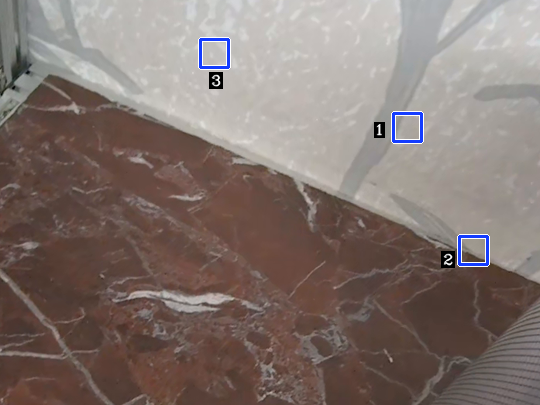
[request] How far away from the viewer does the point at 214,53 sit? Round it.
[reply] Estimated at 21 inches.
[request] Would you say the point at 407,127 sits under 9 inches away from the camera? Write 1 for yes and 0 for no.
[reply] 0
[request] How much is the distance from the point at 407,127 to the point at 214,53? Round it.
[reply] Around 8 inches, point to point.
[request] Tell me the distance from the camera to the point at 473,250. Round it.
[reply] Its depth is about 23 inches.
